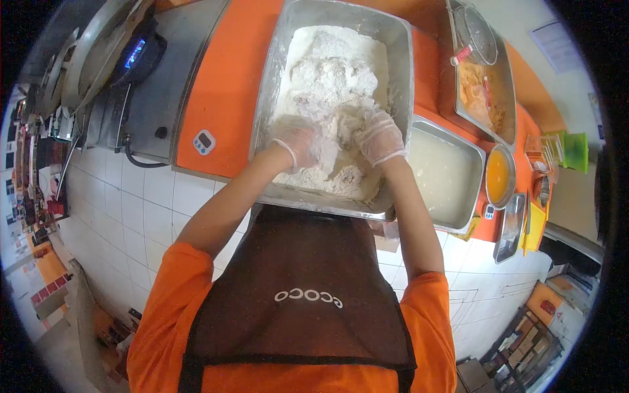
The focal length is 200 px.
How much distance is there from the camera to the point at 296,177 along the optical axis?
49.3 centimetres

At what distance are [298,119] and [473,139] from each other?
0.599m

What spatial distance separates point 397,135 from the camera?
358 mm

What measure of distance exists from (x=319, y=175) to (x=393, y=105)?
10.40 inches

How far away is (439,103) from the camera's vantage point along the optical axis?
1.623 feet

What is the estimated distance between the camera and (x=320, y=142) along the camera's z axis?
0.435 m

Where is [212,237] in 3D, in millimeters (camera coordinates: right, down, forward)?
(-149, 68, 303)

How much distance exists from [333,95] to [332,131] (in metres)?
0.100

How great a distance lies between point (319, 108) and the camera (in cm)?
46.1

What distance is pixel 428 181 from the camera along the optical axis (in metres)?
0.488

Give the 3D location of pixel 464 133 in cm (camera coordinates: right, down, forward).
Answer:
(53.9, -20.7, 48.5)

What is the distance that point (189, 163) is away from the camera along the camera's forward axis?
54.4cm

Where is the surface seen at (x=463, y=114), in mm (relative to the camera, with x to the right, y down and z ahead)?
(420, -212, 370)

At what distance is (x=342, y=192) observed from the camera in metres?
0.494

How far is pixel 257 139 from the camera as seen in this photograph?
0.384m
